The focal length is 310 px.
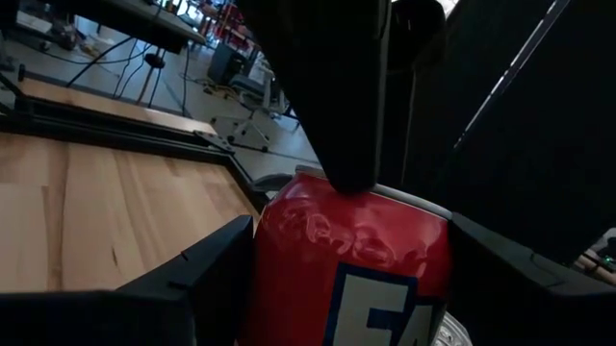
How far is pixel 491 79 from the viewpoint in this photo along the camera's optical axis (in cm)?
117.2

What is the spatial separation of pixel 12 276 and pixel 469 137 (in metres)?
1.317

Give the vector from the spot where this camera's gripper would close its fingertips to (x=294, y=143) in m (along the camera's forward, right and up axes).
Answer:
(3.791, -0.225, 0.409)

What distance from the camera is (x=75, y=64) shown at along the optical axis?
2823mm

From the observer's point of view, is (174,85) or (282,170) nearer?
(282,170)

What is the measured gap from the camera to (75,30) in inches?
122.53

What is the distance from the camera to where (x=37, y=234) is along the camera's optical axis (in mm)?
264

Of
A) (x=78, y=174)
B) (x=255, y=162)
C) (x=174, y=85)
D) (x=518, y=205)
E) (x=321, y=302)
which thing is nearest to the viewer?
(x=321, y=302)

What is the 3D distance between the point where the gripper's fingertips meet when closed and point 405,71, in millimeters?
72

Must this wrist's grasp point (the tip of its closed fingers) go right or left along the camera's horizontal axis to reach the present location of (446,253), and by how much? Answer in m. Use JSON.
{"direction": "right", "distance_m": 0.026}

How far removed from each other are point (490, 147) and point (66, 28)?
3.847 meters

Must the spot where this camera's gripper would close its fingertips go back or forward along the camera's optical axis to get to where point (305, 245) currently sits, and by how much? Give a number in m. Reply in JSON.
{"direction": "back", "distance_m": 0.031}

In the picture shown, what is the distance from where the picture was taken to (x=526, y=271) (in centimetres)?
6.6

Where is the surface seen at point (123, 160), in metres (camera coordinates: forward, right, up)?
(0.418, -0.253, 0.019)

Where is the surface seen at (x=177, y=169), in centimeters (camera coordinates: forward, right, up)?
(46.5, -19.9, 0.8)

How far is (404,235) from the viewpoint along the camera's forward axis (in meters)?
0.080

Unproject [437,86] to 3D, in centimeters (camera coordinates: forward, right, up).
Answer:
(130.9, 53.0, 37.5)

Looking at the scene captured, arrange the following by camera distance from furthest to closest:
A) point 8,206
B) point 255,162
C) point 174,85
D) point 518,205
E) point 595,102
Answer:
point 174,85, point 255,162, point 518,205, point 595,102, point 8,206

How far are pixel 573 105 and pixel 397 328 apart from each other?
1.274m

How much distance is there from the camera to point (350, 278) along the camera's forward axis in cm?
7.6

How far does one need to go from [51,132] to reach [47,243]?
0.618 feet

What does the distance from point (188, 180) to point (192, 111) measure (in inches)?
114.03

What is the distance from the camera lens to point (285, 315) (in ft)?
0.261

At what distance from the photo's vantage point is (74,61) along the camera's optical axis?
9.430 feet

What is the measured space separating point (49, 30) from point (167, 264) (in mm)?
3956

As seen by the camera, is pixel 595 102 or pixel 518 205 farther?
pixel 518 205

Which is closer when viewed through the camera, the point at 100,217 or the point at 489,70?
the point at 100,217
